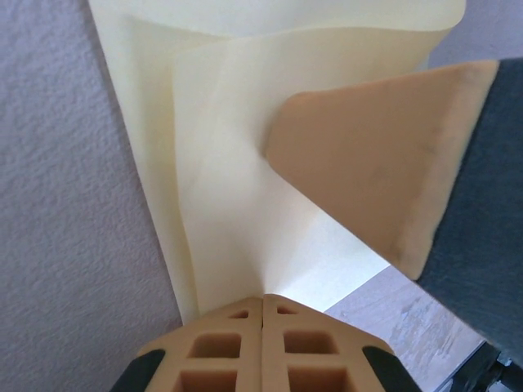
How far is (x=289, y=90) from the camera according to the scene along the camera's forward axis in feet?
0.252

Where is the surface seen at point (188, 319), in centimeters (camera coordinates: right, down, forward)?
(-1.8, 3.3, 8.4)

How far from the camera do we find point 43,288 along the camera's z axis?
61mm

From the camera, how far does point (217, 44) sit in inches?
2.50

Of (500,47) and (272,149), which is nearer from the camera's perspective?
(272,149)

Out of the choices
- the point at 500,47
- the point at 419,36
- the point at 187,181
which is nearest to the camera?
the point at 187,181

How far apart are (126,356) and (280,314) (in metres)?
0.039

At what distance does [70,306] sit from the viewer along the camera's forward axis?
0.213 ft

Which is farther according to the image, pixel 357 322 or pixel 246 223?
pixel 357 322

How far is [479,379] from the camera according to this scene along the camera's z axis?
313mm

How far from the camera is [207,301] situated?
0.085 metres

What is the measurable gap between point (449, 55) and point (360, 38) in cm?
4.9

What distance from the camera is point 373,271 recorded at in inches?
5.17

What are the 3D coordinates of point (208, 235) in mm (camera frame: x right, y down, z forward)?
(-12, 10, 78)

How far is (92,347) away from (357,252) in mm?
90

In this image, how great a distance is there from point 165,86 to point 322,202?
3.7 centimetres

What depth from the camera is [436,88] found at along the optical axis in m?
0.049
